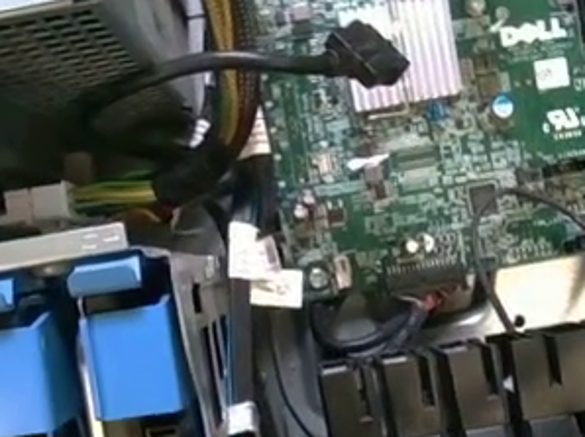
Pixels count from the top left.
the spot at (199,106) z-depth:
33.1 cm
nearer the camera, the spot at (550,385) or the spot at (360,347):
the spot at (550,385)
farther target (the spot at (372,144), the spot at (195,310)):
the spot at (372,144)
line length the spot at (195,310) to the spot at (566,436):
12.5 cm
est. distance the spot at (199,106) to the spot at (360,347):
12.1 cm
